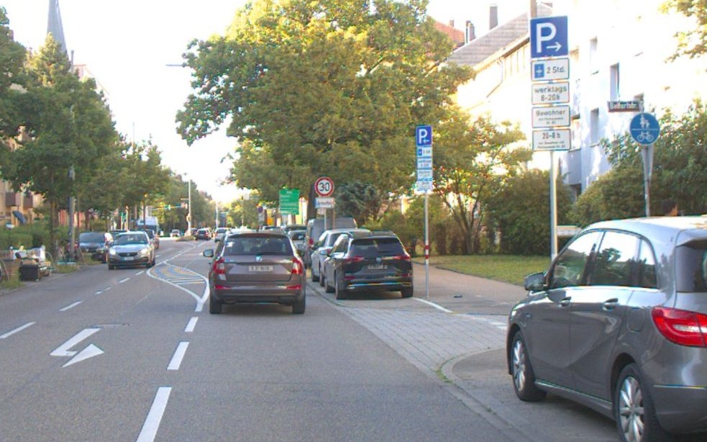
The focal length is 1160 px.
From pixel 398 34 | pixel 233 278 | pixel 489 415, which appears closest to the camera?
pixel 489 415

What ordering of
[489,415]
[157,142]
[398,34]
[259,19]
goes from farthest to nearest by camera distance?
[157,142], [398,34], [259,19], [489,415]

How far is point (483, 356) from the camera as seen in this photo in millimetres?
14284

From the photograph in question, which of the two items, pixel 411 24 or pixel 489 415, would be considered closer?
pixel 489 415

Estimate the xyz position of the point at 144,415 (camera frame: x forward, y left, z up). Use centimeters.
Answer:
(949, 172, -153)

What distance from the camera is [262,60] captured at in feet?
138

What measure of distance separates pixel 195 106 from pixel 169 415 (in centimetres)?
3718

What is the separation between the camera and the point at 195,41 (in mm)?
45515

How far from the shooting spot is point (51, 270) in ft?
143

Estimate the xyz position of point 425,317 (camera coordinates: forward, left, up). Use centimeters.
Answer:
(2007, -123, -158)

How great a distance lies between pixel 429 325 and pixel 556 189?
103ft

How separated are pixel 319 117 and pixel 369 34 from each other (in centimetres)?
744

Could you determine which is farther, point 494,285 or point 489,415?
point 494,285

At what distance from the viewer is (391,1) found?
47.1 m

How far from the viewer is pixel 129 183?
66.4 meters

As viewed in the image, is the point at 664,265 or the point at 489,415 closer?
the point at 664,265

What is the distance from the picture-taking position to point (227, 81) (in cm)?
4797

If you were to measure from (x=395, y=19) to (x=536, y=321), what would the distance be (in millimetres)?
36302

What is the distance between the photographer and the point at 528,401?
1066 cm

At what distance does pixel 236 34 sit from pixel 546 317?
114 ft

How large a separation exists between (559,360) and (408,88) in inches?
1323

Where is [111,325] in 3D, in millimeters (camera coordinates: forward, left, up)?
(18358, 3881, -1599)

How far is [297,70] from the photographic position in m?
36.4
